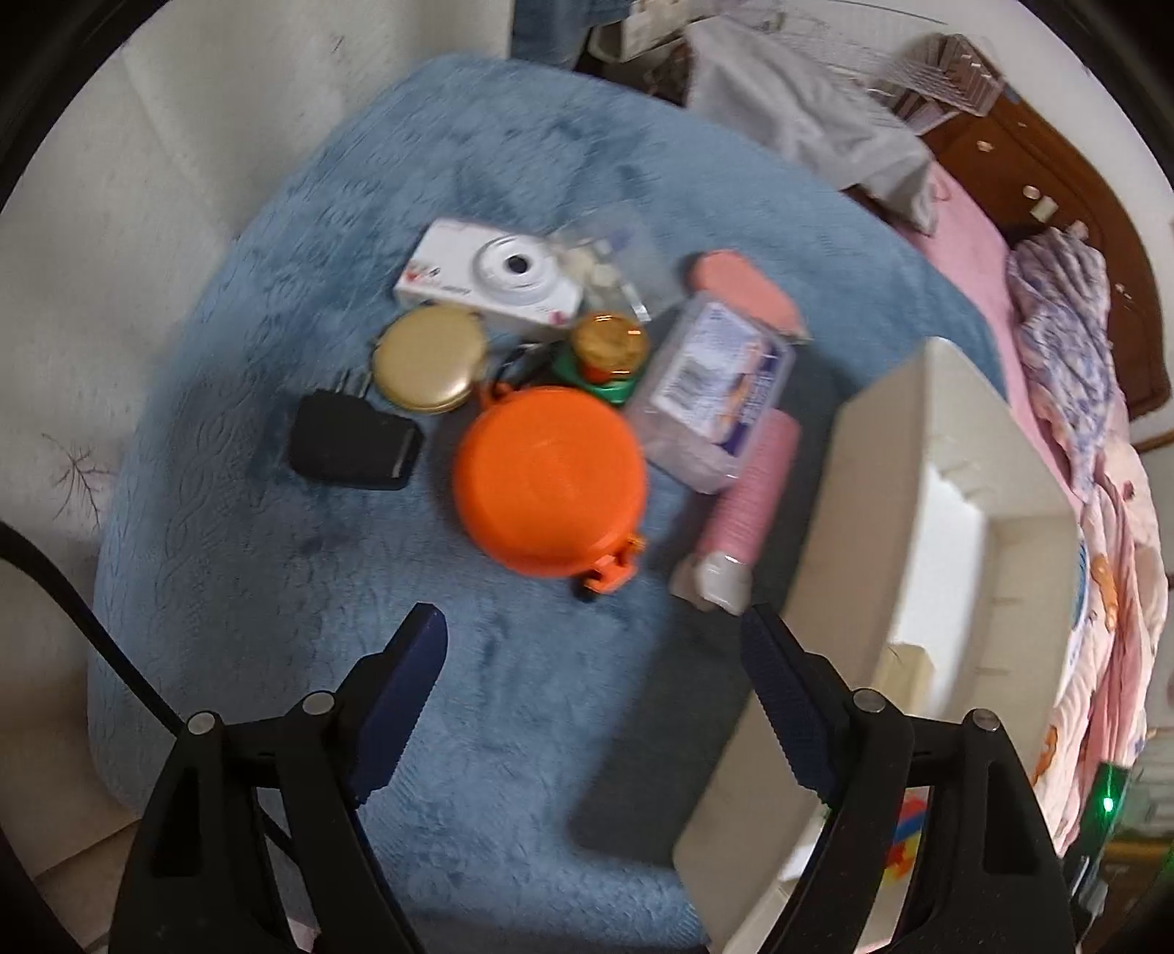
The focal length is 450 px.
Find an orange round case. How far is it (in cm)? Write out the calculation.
Location: (548, 472)
Endpoints: (455, 457), (644, 505)
Size in pixels = √((644 - 455)² + (505 - 457)²) = 195 px
Actual size ≈ 7.5 cm
Distance = focal length · actual size / size in pixels = 450 · 7.5 / 195 = 17.3 cm
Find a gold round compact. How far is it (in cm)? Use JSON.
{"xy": [430, 356], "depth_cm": 19.1}
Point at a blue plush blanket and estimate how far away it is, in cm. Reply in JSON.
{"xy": [560, 756], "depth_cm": 18.3}
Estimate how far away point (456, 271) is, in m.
0.20
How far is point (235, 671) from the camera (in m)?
0.16
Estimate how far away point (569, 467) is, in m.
0.17
